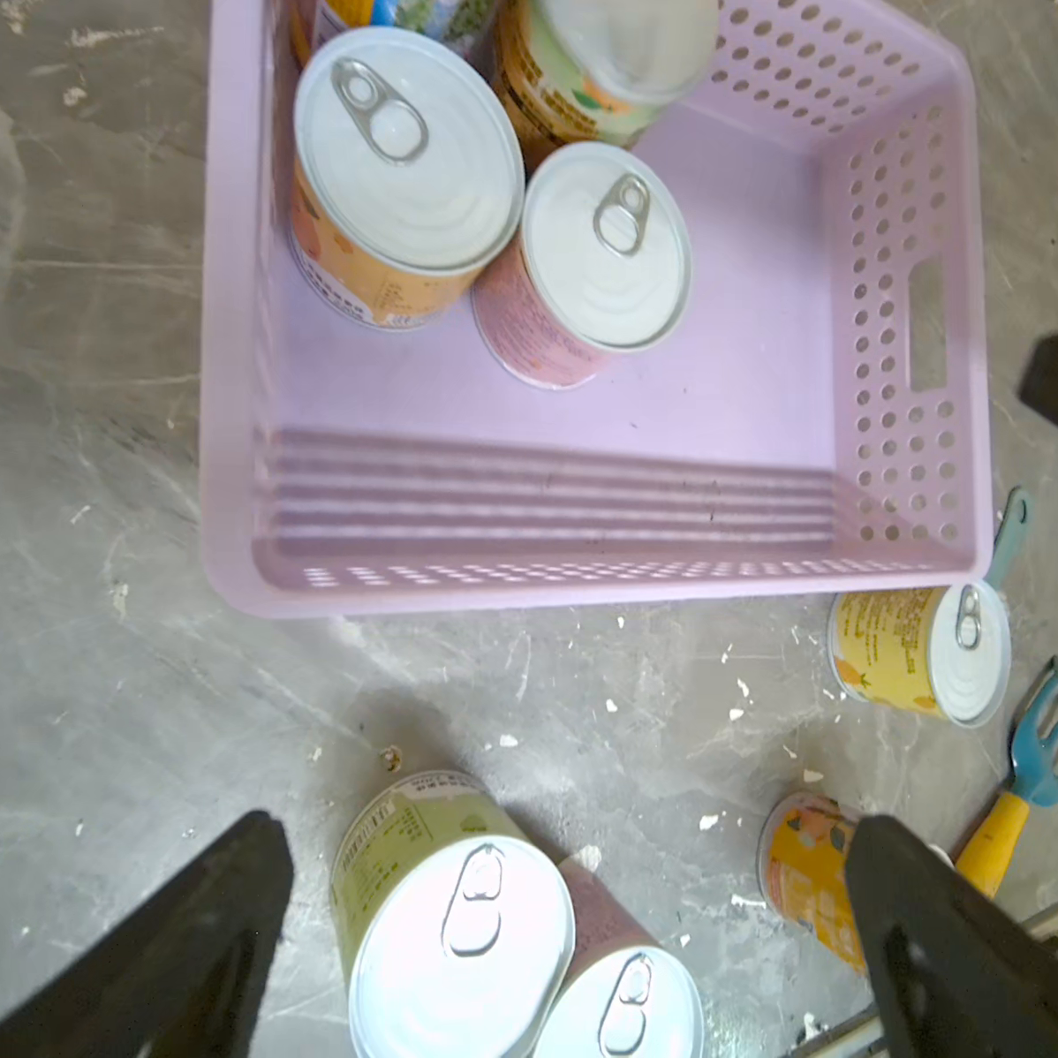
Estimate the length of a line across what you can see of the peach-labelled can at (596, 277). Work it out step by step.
Physical size ~ 7.2 cm
Edges: (517, 235), (678, 321)
Apparent size = sqrt((678 - 517)**2 + (321 - 235)**2) = 183 px
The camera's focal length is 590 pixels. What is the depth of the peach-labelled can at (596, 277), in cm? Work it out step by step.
Distance = focal length * physical size / apparent size = 590 * 7.2 / 183 = 23.2 cm
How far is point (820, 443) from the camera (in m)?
0.362
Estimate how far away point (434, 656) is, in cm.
25.3
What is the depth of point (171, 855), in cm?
20.8
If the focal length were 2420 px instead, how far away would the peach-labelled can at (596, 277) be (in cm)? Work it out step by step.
Distance = focal length * physical size / apparent size = 2420 * 7.2 / 183 = 95.2 cm
